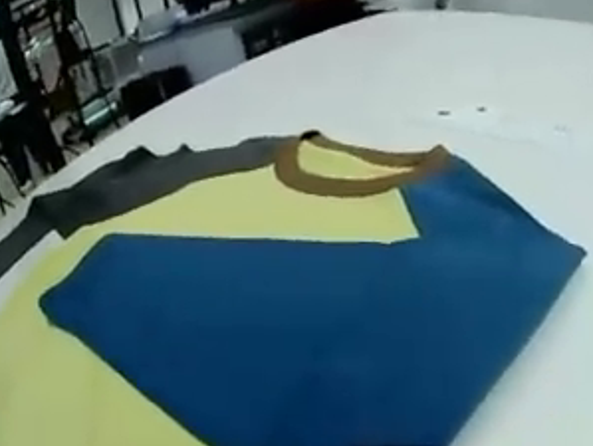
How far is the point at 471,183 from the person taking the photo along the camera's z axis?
236 mm

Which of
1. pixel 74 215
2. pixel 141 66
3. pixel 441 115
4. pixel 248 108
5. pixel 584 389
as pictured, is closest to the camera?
pixel 584 389

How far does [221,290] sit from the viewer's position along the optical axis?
0.730 ft

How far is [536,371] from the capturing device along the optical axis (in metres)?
0.133

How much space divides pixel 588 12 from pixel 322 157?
235.9 cm

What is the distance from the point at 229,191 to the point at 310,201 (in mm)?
76

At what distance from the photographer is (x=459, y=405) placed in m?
0.129

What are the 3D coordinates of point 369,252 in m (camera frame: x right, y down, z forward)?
(0.038, 0.015, 0.212)

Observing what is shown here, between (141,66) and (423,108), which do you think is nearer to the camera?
(423,108)

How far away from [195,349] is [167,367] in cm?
1.7

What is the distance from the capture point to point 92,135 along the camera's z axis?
12.242ft

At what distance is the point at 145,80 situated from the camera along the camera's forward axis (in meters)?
2.352

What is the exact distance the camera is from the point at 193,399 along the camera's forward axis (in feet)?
0.553

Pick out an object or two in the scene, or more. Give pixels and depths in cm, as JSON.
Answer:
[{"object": "blue sleeve", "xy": [302, 314], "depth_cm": 19.0}]

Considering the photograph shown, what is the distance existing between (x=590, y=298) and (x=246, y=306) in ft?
0.539

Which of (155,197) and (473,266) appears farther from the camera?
(155,197)

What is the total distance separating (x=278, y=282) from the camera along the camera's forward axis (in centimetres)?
21.4

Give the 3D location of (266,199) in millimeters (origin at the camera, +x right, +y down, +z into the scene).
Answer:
(-21, -16, 290)
